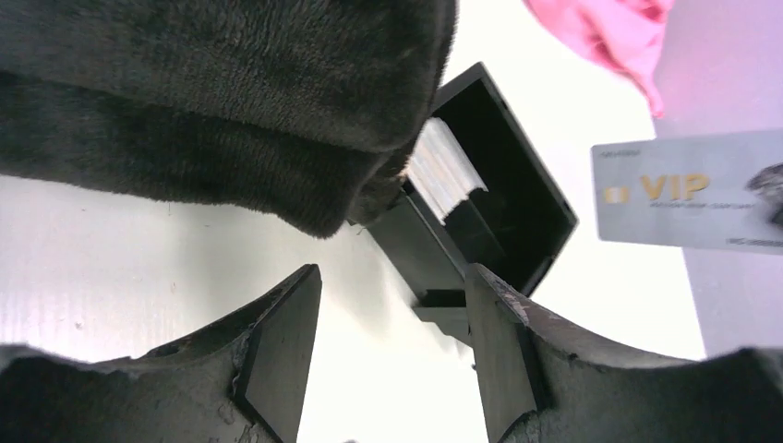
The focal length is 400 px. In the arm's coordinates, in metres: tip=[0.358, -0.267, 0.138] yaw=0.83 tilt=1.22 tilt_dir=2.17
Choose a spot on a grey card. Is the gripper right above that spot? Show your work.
Grey card: at (689, 191)
Spot straight below the gripper: (289, 298)
Gap right in the picture ≈ 0.127 m
Gap up in the picture ≈ 0.039 m
Picture right, in the arm's axes = (cos(yaw), sin(yaw)) = (cos(0.83), sin(0.83)) = (0.675, 0.738)
Picture up, in the arm's axes = (-sin(yaw), cos(yaw)) = (-0.738, 0.675)
Move = gap right · picture right + gap up · picture up = 0.127 · (0.675, 0.738) + 0.039 · (-0.738, 0.675) = (0.057, 0.120) m
Goal = tip + move = (0.358, -0.267) + (0.057, 0.120) = (0.415, -0.147) m
Length of the move = √(0.057² + 0.120²) = 0.133 m
Lined up (within 0.02 m)? 0.133 ≥ 0.02, so no
